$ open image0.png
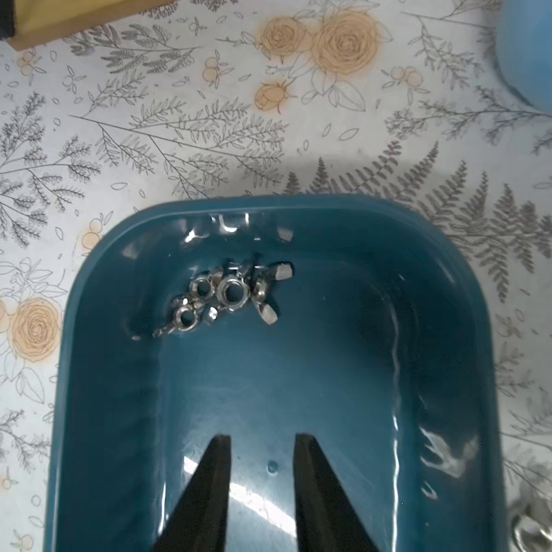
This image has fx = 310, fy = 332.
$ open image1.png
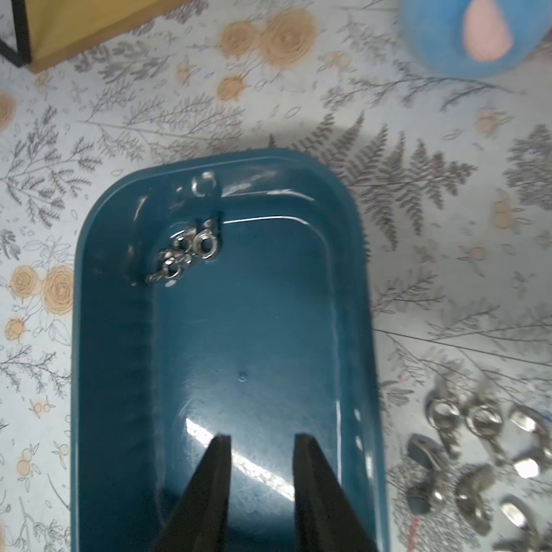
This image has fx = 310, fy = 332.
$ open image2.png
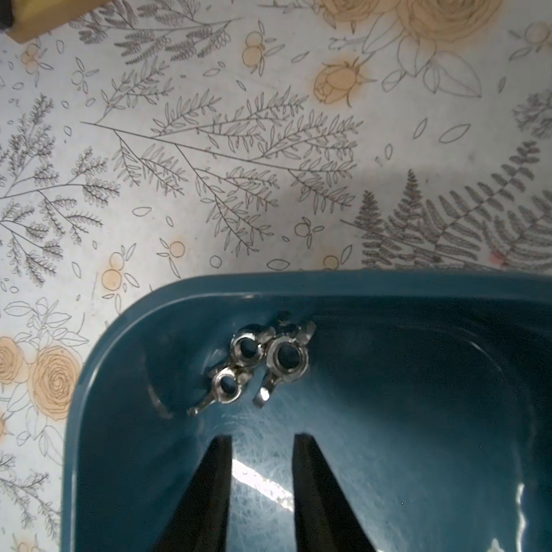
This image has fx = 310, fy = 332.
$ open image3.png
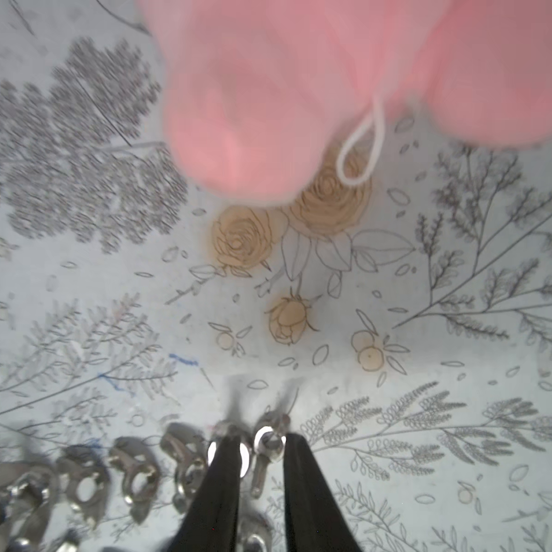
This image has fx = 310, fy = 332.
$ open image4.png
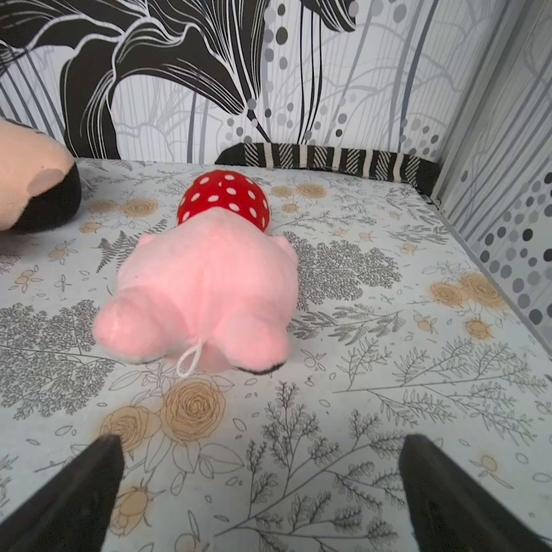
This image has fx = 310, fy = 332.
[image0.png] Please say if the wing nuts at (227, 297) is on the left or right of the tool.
Left
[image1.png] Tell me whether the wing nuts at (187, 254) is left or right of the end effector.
Left
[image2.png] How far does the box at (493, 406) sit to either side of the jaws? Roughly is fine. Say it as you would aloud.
Right: nine centimetres
